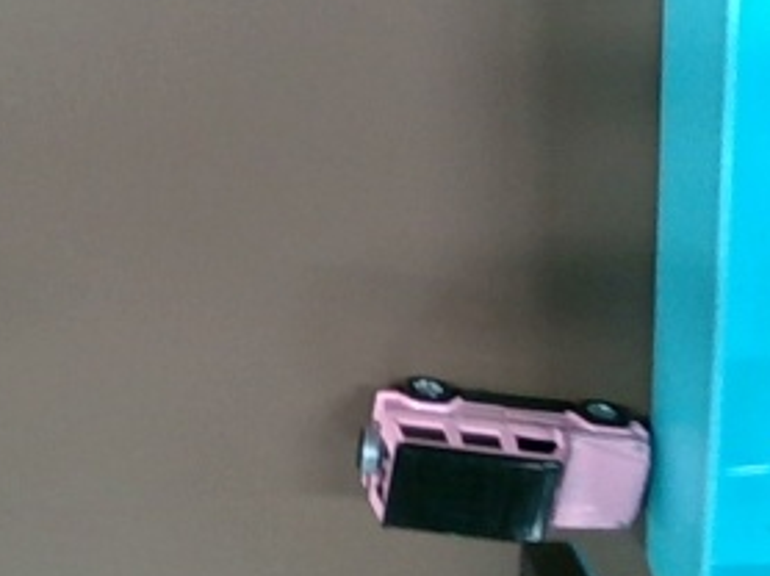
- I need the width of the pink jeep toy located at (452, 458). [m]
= 0.054
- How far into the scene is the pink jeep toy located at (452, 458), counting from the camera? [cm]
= 40.4
